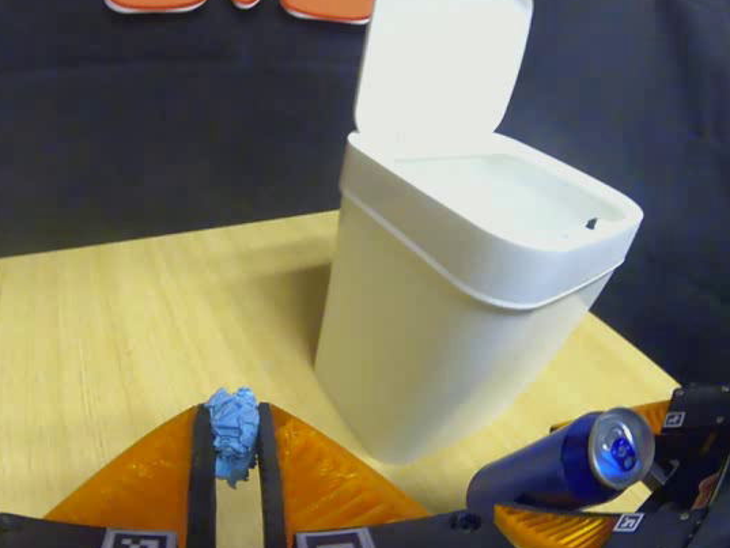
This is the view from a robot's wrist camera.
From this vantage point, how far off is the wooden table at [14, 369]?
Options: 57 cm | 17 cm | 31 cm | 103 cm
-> 17 cm
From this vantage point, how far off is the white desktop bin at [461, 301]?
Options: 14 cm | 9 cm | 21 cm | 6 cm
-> 14 cm
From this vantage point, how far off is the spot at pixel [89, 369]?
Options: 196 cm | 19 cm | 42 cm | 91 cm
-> 19 cm
